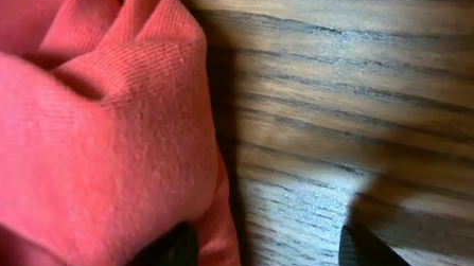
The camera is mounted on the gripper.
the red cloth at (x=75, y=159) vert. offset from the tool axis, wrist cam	3.2 cm up
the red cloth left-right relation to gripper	left
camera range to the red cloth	7.3 cm
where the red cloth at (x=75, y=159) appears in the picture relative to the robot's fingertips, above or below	above
